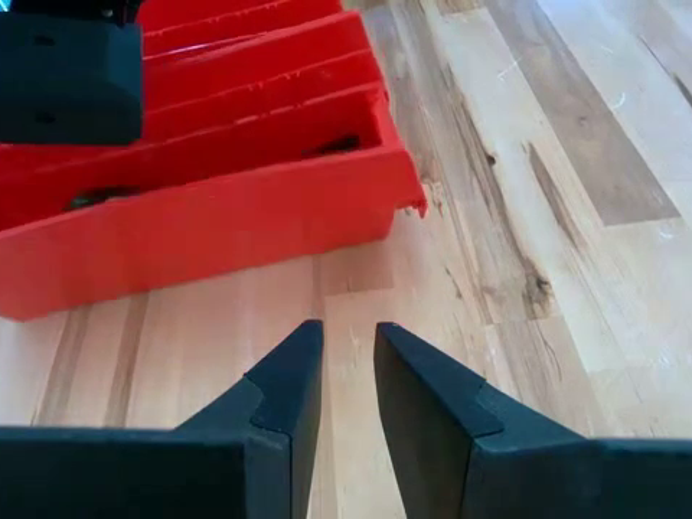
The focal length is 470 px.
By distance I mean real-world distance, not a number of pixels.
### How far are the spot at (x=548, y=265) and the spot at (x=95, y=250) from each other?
My estimate is 26.3 centimetres.

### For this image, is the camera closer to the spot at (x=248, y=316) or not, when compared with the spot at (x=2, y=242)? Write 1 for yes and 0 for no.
0

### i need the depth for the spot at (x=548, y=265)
About 28.9 centimetres.

